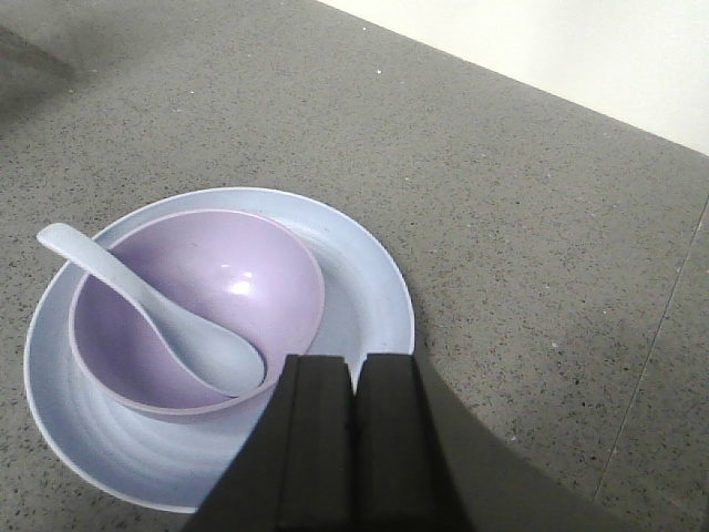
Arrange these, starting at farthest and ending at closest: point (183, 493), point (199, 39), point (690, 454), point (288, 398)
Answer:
point (199, 39), point (690, 454), point (183, 493), point (288, 398)

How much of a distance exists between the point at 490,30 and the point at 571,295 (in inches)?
12.71

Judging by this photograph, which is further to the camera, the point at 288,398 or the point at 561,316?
the point at 561,316

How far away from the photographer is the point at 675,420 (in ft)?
1.130

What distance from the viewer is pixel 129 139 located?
0.483 m

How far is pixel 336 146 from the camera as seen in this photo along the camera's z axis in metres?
0.500

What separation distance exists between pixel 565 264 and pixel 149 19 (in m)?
0.519

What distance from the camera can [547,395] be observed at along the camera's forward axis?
0.349 metres

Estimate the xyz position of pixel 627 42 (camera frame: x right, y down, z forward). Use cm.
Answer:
(25.4, -19.1, 51.6)

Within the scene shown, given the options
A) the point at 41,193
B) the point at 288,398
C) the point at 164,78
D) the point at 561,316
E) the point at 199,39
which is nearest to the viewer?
the point at 288,398

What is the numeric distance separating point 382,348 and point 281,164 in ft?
0.676

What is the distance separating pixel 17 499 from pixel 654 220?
1.603 feet

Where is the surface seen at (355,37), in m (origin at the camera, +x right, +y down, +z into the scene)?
(0.001, -0.244, 0.639)

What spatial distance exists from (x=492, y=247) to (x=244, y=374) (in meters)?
0.214

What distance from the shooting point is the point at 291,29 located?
64.0cm

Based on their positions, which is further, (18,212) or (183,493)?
(18,212)

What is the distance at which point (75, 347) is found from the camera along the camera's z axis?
0.277 metres

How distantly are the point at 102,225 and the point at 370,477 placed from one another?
1.279ft

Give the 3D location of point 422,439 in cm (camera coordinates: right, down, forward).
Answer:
(1.1, 3.0, 8.7)

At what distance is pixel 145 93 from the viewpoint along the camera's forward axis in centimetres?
53.0

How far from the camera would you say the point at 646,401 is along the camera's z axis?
35.2 cm

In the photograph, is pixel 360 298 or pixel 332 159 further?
pixel 332 159

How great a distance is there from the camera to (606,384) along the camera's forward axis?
0.358m
